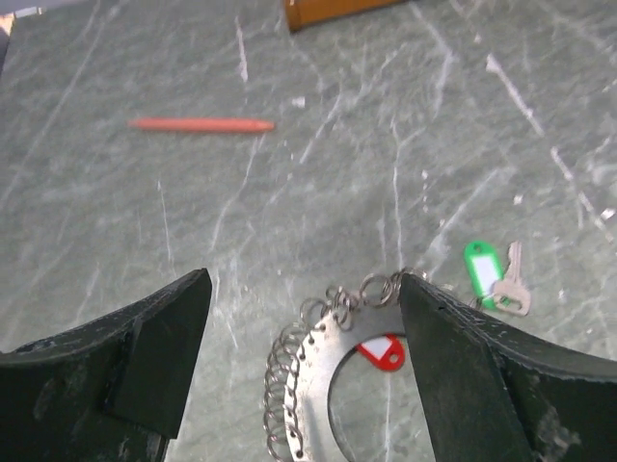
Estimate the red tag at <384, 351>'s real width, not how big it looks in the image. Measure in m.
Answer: about 0.024 m
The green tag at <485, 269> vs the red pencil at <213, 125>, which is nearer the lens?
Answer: the green tag
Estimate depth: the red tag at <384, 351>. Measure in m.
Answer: about 0.244 m
